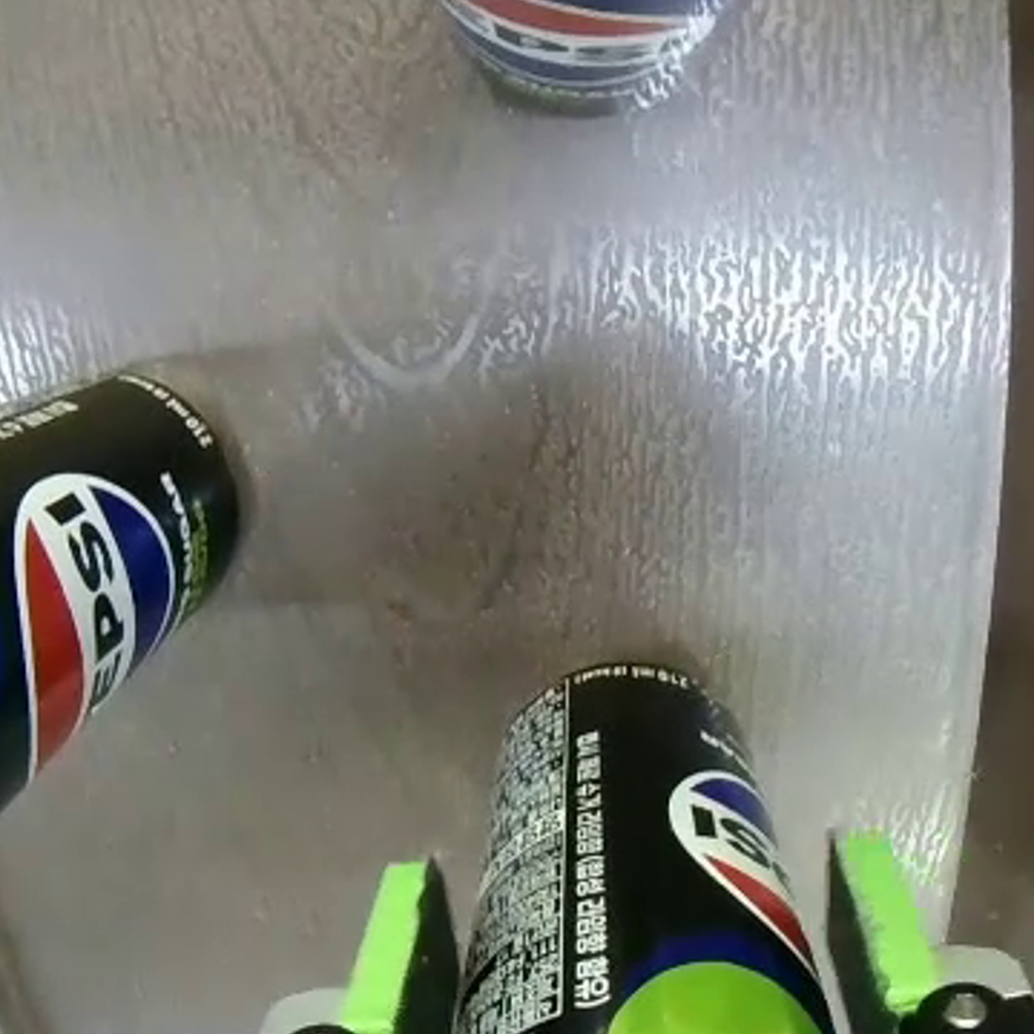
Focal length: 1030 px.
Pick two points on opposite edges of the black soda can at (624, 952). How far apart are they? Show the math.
Real size ≈ 4.3 cm
Opposite edges: (467, 960), (808, 943)
Apparent size = √((808 − 467)² + (960 − 943)²) = 341 px
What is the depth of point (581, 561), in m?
0.202
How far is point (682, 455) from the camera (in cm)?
19.6
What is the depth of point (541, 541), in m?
0.200
